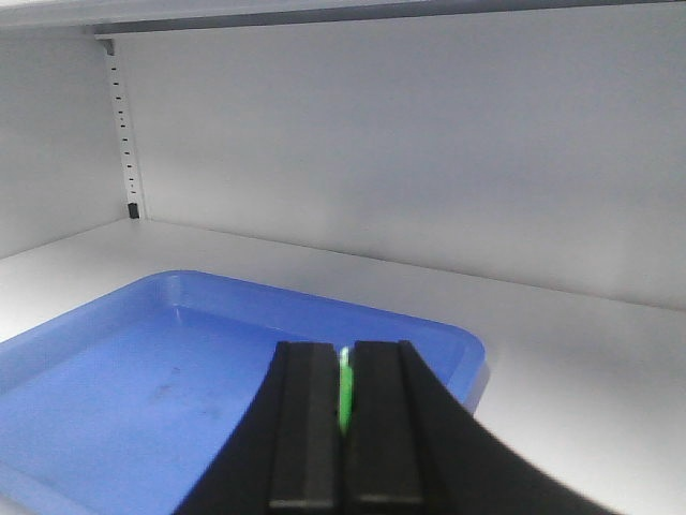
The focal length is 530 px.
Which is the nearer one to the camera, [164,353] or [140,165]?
[164,353]

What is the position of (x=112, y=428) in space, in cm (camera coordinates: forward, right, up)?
(34.7, -14.9, -12.2)

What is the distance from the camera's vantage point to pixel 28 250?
0.684 meters

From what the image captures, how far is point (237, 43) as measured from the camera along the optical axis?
0.640 meters

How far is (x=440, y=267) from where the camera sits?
1.973 ft

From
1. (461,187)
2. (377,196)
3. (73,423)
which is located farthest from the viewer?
(377,196)

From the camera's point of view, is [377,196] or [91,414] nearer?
[91,414]

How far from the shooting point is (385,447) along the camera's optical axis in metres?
0.083

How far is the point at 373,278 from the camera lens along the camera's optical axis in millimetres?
576

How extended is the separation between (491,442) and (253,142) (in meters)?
0.630

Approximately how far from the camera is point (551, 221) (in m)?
0.528

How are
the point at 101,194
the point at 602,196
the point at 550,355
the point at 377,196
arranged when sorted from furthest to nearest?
the point at 101,194
the point at 377,196
the point at 602,196
the point at 550,355

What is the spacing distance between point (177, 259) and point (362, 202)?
9.28 inches

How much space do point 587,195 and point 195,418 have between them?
0.397 m

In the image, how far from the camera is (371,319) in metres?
0.427

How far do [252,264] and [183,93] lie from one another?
25.7 centimetres

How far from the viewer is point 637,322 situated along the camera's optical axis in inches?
18.52

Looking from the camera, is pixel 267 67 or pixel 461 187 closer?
pixel 461 187

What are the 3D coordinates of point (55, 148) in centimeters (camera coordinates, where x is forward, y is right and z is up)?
(69.2, -37.2, 12.0)

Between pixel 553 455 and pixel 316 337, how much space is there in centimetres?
20.1

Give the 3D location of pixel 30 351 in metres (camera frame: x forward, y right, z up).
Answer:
(0.400, -0.233, -0.083)

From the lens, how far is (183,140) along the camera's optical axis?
0.727 meters

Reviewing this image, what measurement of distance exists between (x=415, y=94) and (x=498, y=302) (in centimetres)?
22.9
